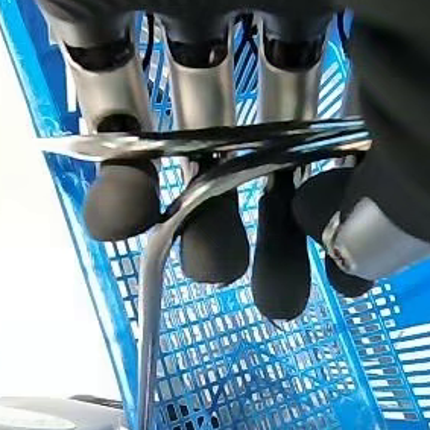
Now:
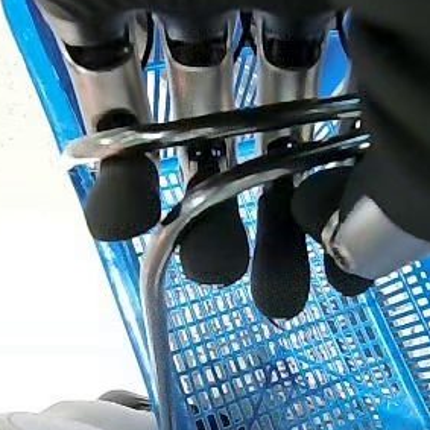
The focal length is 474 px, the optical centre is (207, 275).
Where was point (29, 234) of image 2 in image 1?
out of view
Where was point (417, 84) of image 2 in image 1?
on the gripper
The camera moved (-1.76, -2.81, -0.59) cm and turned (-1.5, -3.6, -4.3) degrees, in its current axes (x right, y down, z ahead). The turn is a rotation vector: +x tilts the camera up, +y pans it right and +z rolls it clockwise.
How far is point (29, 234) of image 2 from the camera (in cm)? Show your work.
Match in image 1: out of view, so can't triangulate
Depth: about 82.1 cm
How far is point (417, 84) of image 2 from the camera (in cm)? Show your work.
Match in image 1: it moves with the camera, so can't triangulate
Depth: about 6.0 cm
